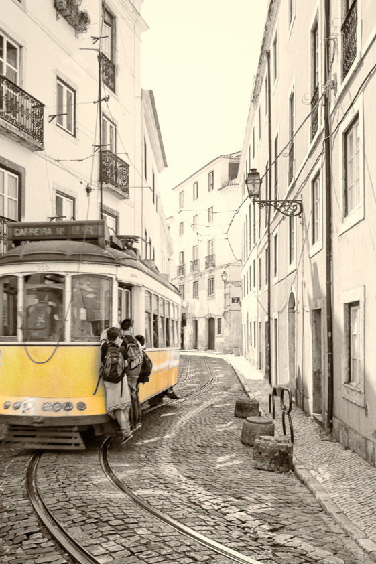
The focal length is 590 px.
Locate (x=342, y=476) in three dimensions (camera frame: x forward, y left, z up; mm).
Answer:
(7206, -1885, -2381)

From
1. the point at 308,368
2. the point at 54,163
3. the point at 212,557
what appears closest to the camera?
the point at 212,557

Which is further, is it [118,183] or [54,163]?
[118,183]

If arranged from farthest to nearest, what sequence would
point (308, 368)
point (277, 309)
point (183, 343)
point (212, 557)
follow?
1. point (183, 343)
2. point (277, 309)
3. point (308, 368)
4. point (212, 557)

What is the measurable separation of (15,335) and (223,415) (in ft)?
19.0

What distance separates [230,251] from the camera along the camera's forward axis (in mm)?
45958

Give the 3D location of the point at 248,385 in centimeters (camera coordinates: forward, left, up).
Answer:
(1921, -199, -338)

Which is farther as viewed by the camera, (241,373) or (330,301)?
(241,373)

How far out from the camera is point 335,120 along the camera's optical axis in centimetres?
1018

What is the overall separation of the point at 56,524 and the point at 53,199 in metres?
11.6

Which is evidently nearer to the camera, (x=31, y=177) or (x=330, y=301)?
(x=330, y=301)

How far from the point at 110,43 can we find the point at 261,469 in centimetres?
1703

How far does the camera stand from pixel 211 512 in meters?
5.74

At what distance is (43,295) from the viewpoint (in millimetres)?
8341

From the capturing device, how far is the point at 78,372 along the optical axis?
319 inches

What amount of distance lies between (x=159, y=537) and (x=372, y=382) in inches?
162

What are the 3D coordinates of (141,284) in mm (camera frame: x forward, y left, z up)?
(9980, 796, -40)

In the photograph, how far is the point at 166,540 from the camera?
15.7 feet

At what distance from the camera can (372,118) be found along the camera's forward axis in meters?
7.93

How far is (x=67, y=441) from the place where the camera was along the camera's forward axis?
7989 millimetres

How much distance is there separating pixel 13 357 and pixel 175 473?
9.21 ft

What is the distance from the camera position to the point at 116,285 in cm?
877

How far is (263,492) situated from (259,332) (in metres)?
20.4
